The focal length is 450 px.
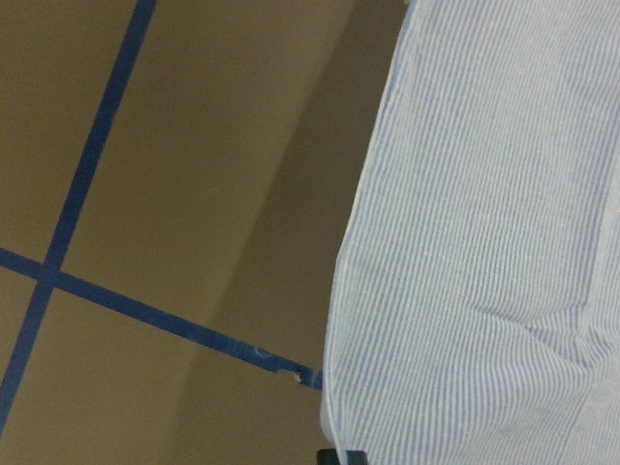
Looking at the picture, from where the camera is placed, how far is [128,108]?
0.781 ft

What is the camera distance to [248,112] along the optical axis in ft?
0.776

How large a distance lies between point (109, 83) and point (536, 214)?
232 mm

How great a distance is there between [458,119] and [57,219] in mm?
216

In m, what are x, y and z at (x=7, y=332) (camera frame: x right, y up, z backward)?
(-0.163, -0.052, -0.241)

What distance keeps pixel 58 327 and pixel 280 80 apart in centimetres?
17.7

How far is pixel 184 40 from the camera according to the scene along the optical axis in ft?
0.769

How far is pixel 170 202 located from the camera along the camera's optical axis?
9.50 inches

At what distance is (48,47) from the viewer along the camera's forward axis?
23.5 centimetres

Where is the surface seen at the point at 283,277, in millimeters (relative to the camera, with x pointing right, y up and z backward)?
(-15, -23, -243)

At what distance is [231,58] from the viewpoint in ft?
0.770

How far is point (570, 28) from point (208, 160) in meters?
0.197

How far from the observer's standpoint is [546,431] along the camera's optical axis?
23.0 centimetres

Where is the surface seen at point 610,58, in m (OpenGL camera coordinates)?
(0.153, 0.090, -0.228)

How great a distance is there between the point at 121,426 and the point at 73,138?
158mm

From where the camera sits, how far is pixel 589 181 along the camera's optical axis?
231 millimetres

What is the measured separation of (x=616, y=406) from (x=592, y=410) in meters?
0.013

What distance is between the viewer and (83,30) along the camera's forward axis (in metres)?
0.234
